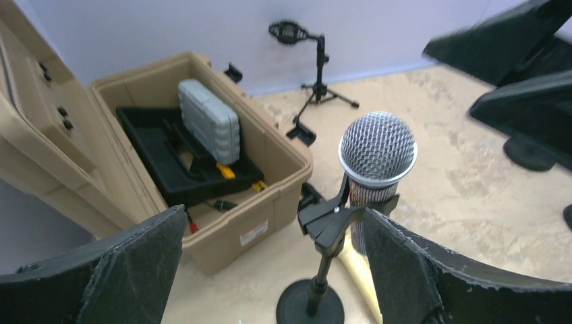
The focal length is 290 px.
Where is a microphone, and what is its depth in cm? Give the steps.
Position in the image: (378, 145)
Opposite edges: (342, 165), (416, 147)
Size in pixels = sqrt((416 - 342)^2 + (165 - 147)^2) = 76 px
Real size ≈ 5.0 cm
Depth = focal length * real size / size in pixels = 290 * 5.0 / 76 = 19.1 cm
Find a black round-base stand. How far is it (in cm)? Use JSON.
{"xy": [525, 158], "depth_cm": 68.5}
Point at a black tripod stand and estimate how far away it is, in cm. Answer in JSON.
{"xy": [287, 30], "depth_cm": 70.5}
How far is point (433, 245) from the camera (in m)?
0.10
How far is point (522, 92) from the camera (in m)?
0.14
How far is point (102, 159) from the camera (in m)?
0.42
